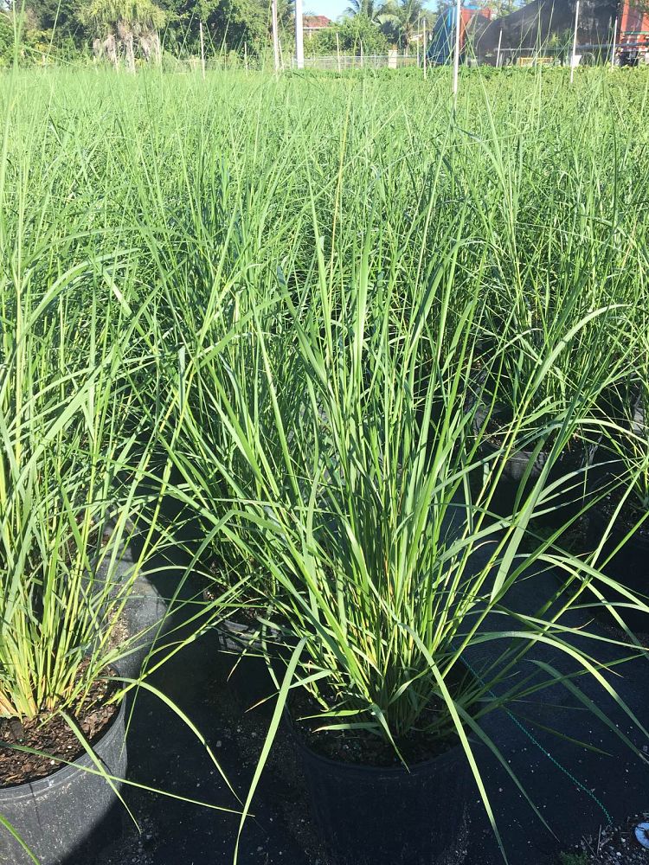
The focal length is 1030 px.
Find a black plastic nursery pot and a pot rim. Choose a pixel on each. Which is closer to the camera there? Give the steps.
Black plastic nursery pot: pixel (530, 473), depth ~ 278.8 cm
Pot rim: pixel (368, 767), depth ~ 170.5 cm
Comparison: 170.5 < 278.8
Closer to the camera: pot rim
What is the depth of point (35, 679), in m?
1.865
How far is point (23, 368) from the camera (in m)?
1.915
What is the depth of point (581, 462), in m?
2.675
